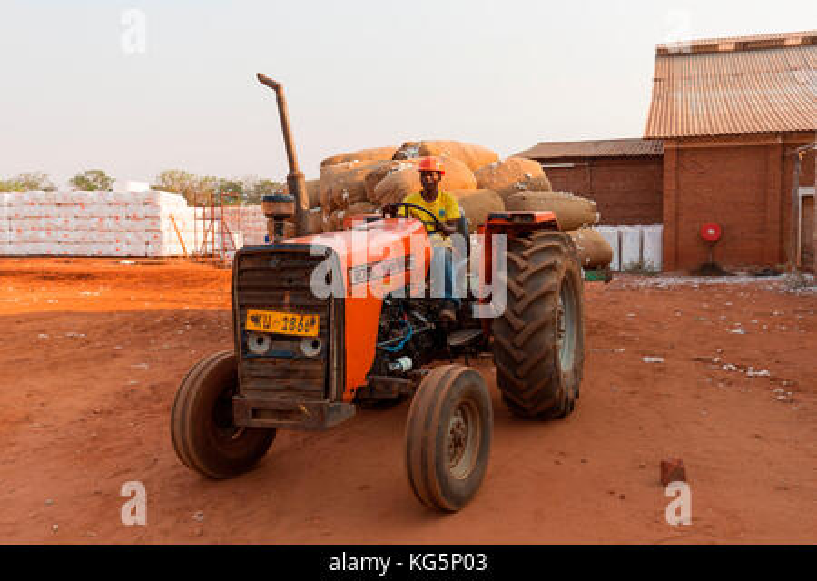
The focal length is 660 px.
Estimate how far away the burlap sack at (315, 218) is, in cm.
935.2
